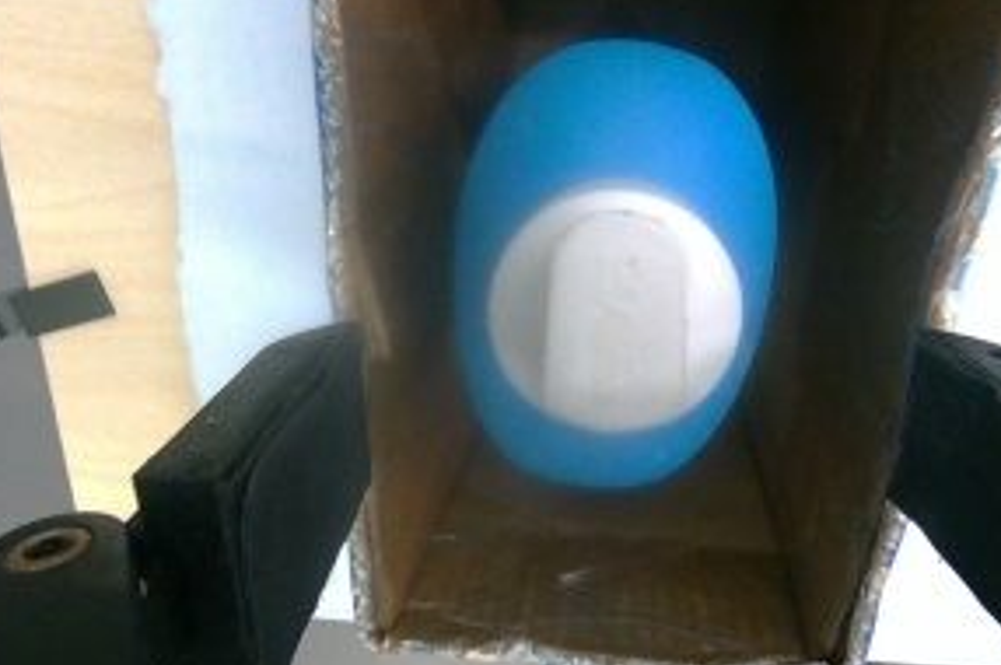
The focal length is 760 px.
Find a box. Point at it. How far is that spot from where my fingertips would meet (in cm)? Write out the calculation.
Where the fingertips would meet: pixel (618, 369), depth: about 11.4 cm
Box: pixel (859, 1), depth: about 17.0 cm
Ahead = object depth - fingertip depth = 17.0 - 11.4 = 5.6 cm
Right of the fingertips: about 5.9 cm
Down from the fingertips: about -7.9 cm
Straight-line distance = sqrt(ahead^2 + right^2 + down^2) = sqrt(5.6^2 + 5.9^2 + (-7.9)^2) = 11.3 cm
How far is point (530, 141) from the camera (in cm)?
10.8
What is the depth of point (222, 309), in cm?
31.5
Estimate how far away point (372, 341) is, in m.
0.135
